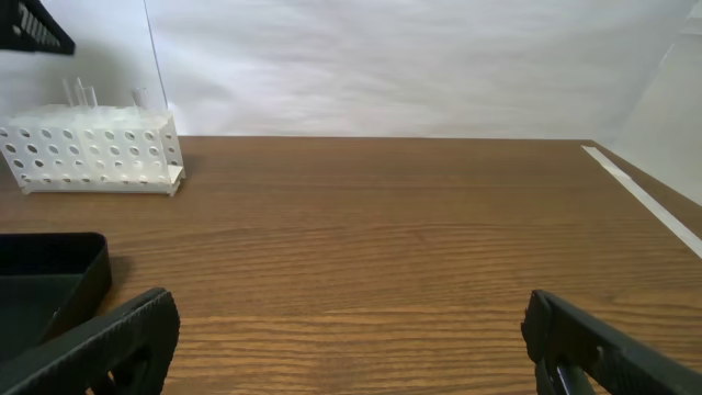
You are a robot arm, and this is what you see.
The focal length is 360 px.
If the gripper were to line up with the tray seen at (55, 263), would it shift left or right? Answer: Left.
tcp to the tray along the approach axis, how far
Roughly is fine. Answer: 148mm.
